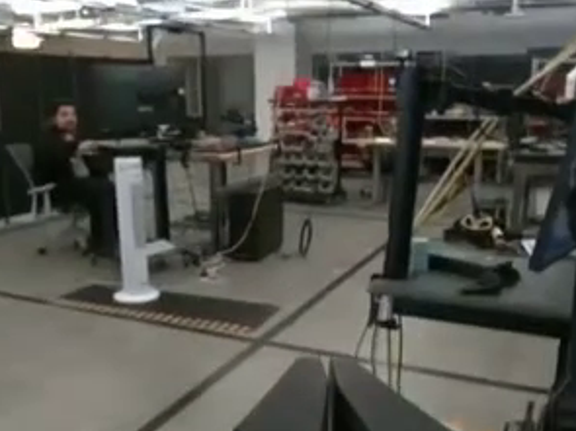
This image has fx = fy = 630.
<question>Am I right that the spot at (x=159, y=394) is closer to the camera than the spot at (x=250, y=63), or not?</question>
<answer>Yes</answer>
<question>When you look at this photo, can you tell me which of the two, the spot at (x=22, y=8) or the spot at (x=219, y=402), is positioned farther away from the camera that took it?</question>
<answer>The spot at (x=22, y=8)</answer>
<question>Give me the depth of the spot at (x=4, y=371).</question>
<answer>~2.58m</answer>
